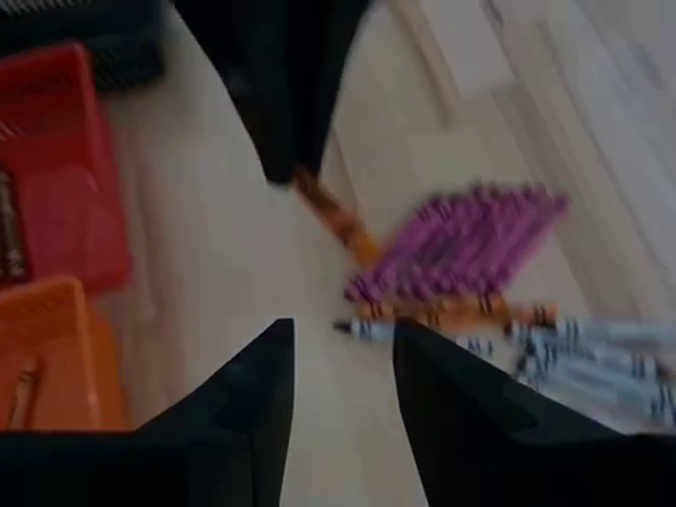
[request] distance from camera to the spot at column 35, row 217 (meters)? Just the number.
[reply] 0.286
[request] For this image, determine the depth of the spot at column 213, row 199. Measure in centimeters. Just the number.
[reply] 29.7
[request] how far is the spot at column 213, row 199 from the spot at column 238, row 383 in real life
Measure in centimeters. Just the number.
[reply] 24.3
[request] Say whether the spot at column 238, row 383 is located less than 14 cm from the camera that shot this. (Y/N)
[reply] Y
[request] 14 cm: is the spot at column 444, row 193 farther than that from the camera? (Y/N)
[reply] Y
